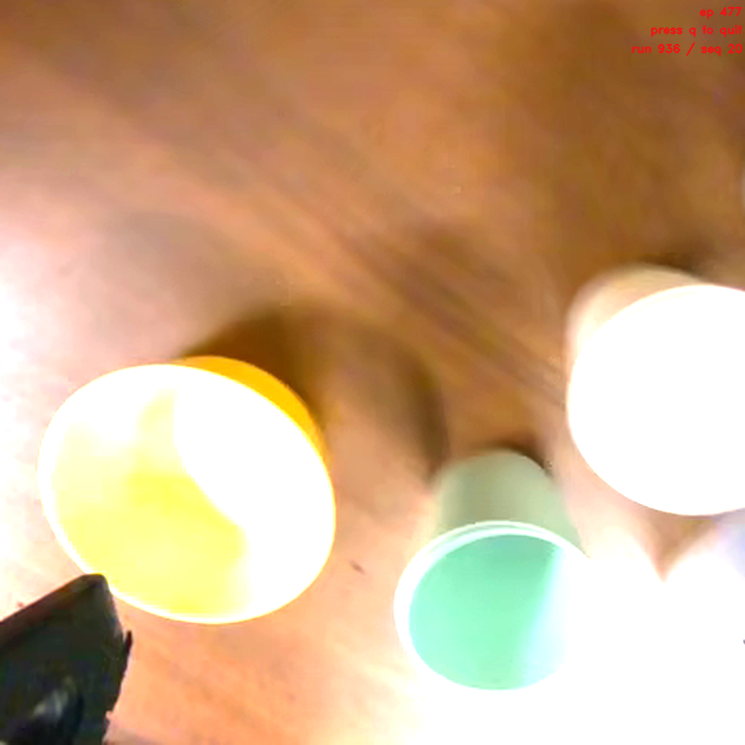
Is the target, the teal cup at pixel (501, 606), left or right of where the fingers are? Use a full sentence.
Relative to my fingers, the teal cup at pixel (501, 606) is on my right.
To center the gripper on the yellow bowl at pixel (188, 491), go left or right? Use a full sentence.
The side of the gripper that the yellow bowl at pixel (188, 491) is on is the left.
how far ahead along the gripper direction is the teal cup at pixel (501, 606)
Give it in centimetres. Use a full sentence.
Moving straight along its axis, the tool tip reaches the level of the teal cup at pixel (501, 606) after 15.4 cm.
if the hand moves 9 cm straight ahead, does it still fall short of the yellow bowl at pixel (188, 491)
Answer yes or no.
yes
